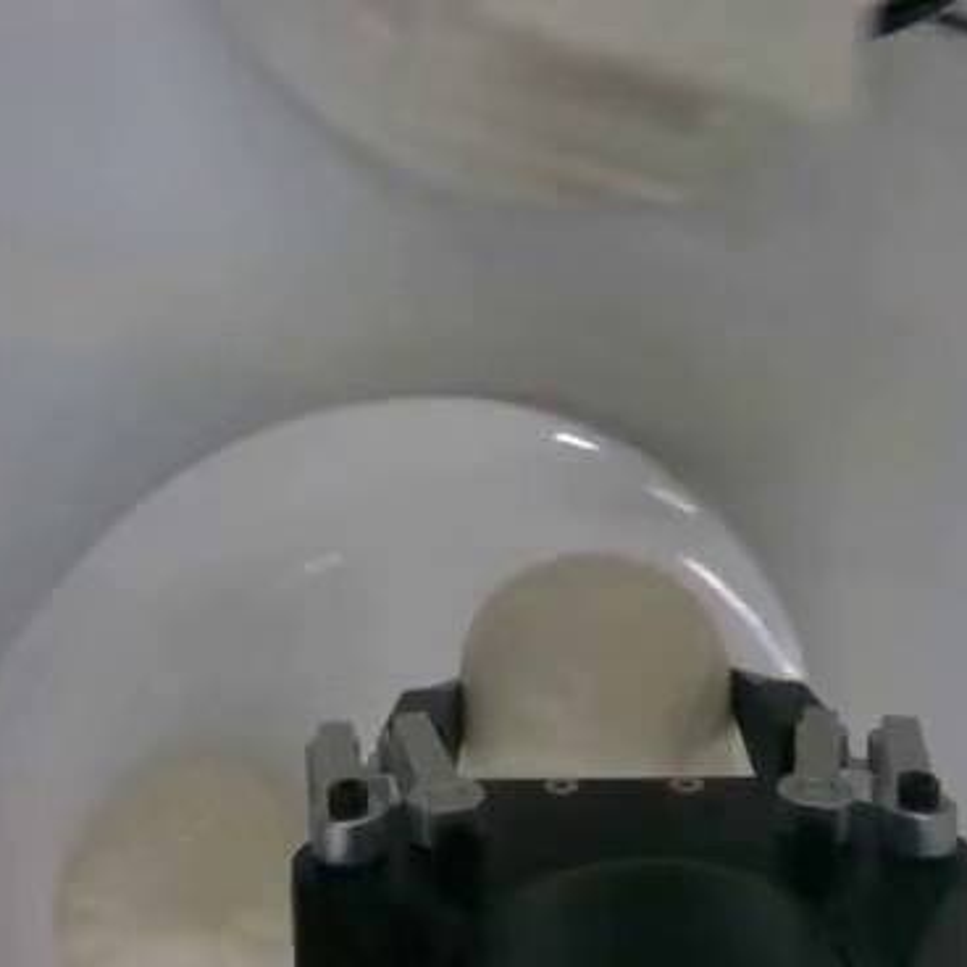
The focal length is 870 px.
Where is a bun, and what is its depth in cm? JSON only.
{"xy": [592, 663], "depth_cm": 22.9}
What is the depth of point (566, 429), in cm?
32.8
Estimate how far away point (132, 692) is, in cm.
29.1
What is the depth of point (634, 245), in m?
0.363
